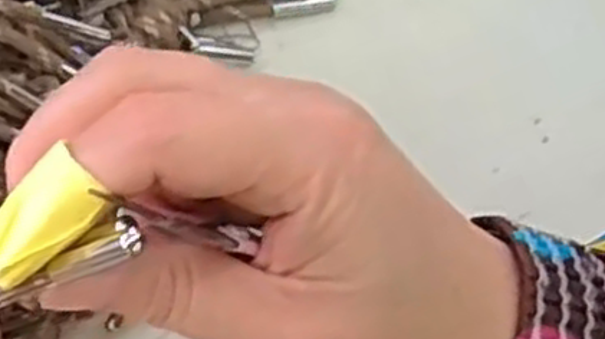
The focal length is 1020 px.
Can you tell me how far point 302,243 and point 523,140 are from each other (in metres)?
0.175

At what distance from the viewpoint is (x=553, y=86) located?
372mm

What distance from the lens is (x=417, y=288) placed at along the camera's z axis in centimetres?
21.5

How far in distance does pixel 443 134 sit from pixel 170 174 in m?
0.186

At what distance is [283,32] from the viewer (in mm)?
374

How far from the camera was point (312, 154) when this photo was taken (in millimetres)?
202

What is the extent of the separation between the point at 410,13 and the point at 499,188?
75 millimetres

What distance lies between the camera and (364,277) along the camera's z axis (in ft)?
0.690

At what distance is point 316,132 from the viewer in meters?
0.204

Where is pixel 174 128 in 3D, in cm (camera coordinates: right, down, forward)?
(-2.4, -0.8, 18.9)

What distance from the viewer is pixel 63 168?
0.188 metres

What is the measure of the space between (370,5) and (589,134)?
91mm

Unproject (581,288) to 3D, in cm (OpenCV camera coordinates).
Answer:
(6.4, 2.7, 24.1)

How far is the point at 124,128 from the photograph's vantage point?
189 millimetres

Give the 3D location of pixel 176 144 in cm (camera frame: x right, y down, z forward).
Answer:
(-2.4, -0.5, 18.9)

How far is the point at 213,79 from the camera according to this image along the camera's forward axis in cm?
21.6

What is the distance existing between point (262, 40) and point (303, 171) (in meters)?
0.178
